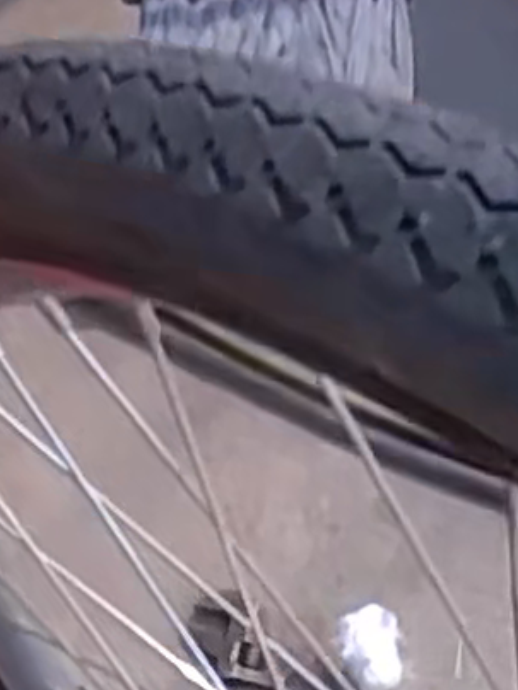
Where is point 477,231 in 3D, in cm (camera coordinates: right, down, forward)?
(2.3, -1.2, 13.4)

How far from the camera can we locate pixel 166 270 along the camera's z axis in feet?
0.561

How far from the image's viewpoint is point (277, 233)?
0.149 meters

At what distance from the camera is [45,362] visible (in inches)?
37.47

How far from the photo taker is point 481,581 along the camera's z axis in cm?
86.8

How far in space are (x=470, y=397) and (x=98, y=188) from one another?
6.3 centimetres

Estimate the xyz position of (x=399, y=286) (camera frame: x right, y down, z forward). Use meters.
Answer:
(0.015, -0.006, 0.137)

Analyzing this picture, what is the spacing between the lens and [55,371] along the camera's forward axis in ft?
3.137

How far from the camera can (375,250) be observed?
0.140 meters

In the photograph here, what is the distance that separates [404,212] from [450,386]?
19 mm

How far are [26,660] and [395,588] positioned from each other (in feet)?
1.366

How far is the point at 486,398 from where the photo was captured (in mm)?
134

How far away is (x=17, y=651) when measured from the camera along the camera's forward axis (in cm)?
49.0

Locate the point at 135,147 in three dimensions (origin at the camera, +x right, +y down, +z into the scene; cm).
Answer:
(-1.6, -2.5, 16.9)

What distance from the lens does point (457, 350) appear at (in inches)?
5.24
